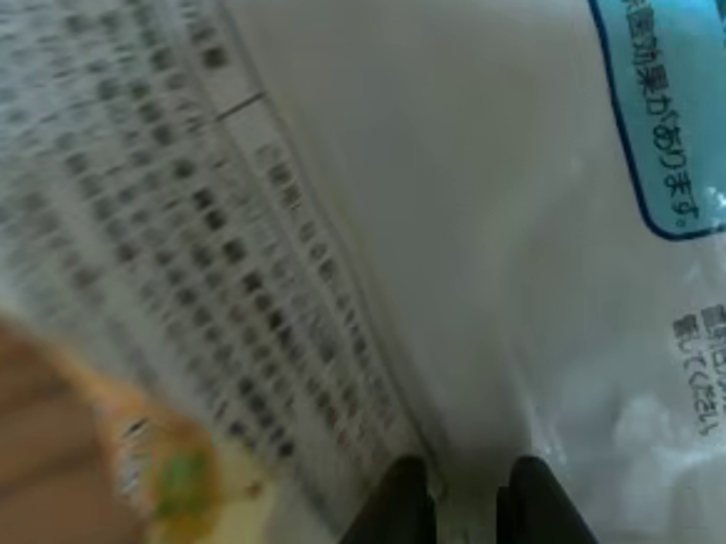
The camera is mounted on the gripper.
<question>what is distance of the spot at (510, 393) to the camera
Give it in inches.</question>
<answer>4.1in</answer>
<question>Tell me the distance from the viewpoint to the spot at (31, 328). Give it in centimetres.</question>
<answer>13.8cm</answer>
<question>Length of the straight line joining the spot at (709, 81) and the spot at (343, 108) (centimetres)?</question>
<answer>4.7cm</answer>
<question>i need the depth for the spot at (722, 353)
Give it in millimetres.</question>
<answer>96mm</answer>
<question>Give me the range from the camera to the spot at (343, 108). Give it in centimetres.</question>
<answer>10.7cm</answer>
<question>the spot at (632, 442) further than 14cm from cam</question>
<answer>No</answer>
